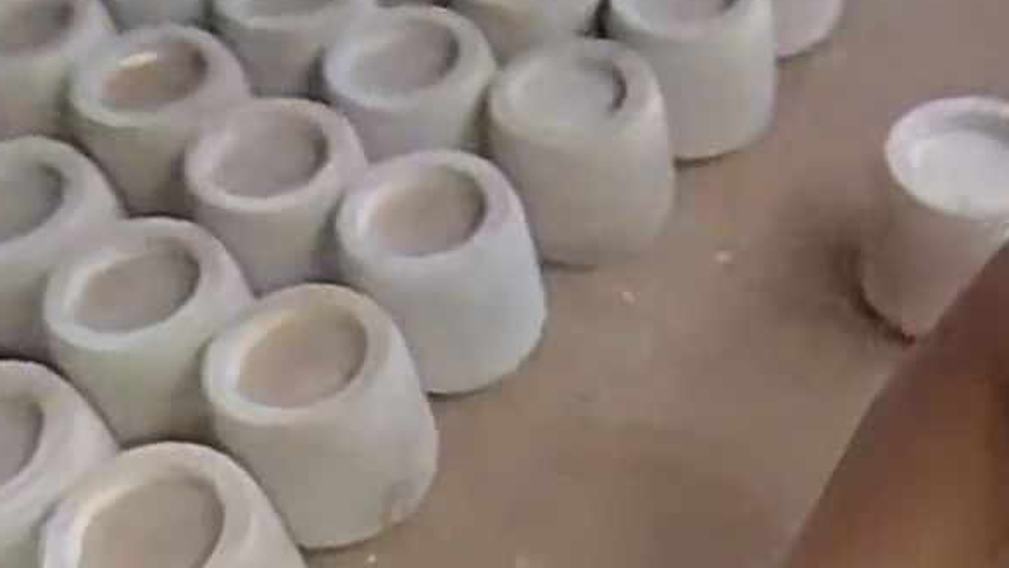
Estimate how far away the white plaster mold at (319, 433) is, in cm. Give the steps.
Opposite edges: (264, 297), (381, 532)
Actual size ≈ 16.9 cm
Apparent size = √((381 - 264)² + (532 - 297)²) = 263 px
Focal length ≈ 1310 px
Depth = focal length · actual size / apparent size = 1310 · 16.9 / 263 = 84.2 cm
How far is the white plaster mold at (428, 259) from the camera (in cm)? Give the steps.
Opposite edges: (440, 151), (440, 395)
Actual size ≈ 17.2 cm
Apparent size = 395 - 151 = 244 px
Depth = focal length · actual size / apparent size = 1310 · 17.2 / 244 = 92.3 cm
